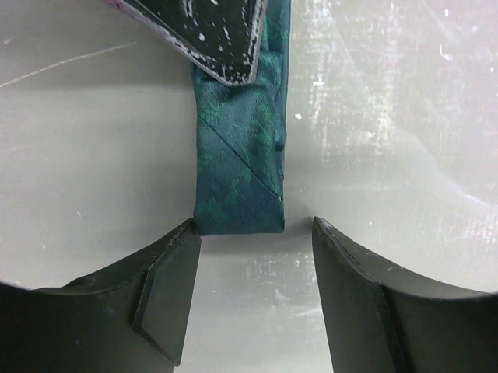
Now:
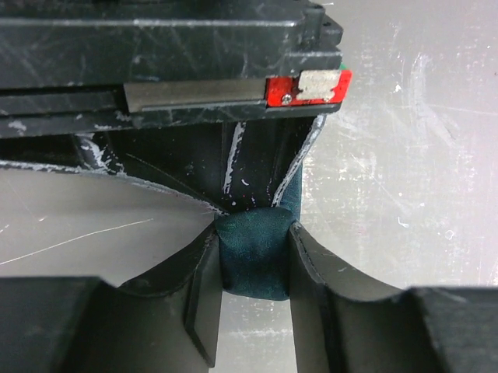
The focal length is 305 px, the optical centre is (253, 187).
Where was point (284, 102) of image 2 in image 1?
out of view
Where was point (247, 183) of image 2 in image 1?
moved
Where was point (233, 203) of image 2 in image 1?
moved
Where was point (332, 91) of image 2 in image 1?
moved
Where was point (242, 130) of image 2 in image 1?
out of view
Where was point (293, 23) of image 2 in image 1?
out of view
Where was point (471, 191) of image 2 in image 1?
out of view
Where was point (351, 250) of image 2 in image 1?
[376, 89]
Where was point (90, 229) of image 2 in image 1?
[65, 56]
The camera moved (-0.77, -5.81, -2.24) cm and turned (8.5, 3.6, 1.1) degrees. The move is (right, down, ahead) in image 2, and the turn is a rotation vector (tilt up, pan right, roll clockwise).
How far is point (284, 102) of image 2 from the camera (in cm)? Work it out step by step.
Same point in image 1: out of view, so can't triangulate
Estimated depth: about 7.3 cm
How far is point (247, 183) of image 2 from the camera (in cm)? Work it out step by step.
Same point in image 1: it moved, so can't triangulate
Estimated depth: about 12.3 cm
